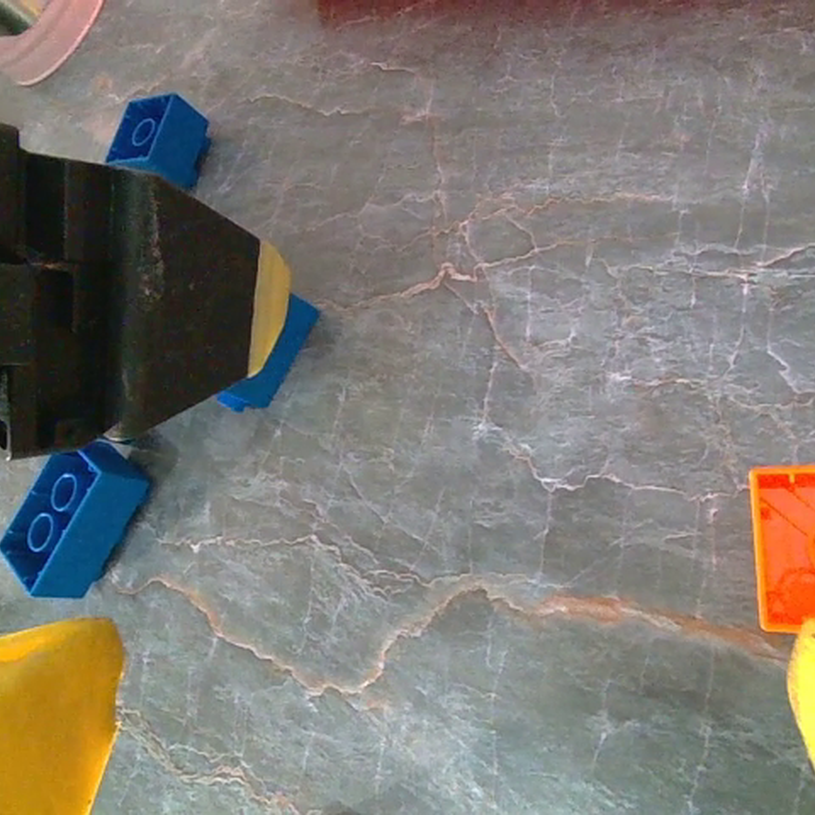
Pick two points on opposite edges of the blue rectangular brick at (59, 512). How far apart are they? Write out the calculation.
True size ≈ 3.8 cm
Endpoints: (27, 492), (117, 547)
Size in the image = √((117 − 27)² + (547 − 492)²) = 105 px
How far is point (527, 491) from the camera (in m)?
0.171
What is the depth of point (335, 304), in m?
0.223
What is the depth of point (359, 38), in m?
0.261
